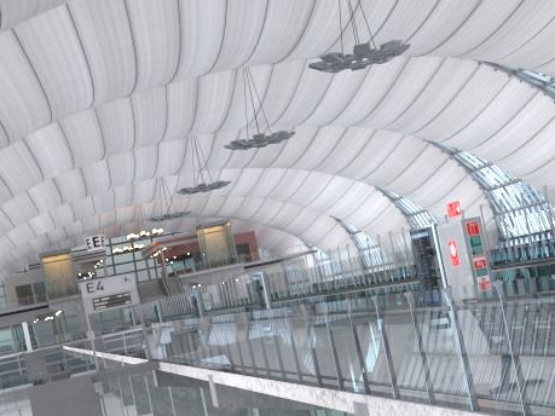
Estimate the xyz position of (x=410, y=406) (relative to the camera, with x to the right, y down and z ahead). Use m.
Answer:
(1.29, 1.94, 10.30)

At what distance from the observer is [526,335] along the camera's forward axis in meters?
7.61

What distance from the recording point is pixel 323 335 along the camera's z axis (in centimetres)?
1283

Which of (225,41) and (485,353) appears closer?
(485,353)

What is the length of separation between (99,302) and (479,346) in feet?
76.7

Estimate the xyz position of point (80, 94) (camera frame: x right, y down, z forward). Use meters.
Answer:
(-8.32, -4.75, 46.14)

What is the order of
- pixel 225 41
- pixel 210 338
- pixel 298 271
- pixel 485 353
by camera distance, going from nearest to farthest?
1. pixel 485 353
2. pixel 210 338
3. pixel 298 271
4. pixel 225 41

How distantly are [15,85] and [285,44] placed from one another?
1254cm

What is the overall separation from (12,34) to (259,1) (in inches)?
400

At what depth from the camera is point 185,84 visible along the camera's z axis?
61266mm

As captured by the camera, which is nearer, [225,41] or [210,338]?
[210,338]

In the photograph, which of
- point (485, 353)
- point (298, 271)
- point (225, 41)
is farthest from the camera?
point (225, 41)

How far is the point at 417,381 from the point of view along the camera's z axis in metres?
9.95

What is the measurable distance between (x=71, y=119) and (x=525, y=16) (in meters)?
25.4

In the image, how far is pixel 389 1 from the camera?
154 feet

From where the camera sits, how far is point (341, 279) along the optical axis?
3305cm

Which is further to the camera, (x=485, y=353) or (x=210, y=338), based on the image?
(x=210, y=338)

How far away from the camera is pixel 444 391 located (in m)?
9.33

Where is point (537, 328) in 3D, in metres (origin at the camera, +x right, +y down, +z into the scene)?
(1.83, 0.84, 7.42)

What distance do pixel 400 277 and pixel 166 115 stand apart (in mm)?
37474

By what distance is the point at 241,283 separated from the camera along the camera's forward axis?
157 feet

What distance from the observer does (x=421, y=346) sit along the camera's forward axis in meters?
9.70

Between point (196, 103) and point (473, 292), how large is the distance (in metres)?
55.6
